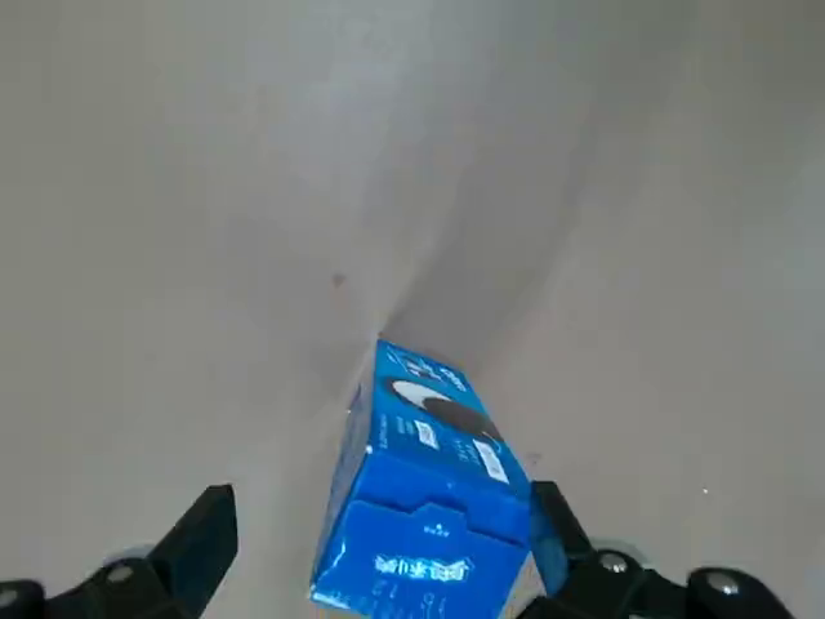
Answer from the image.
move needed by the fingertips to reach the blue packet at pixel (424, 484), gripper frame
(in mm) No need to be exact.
Right: 12 mm, up: 4 mm, back: 6 mm

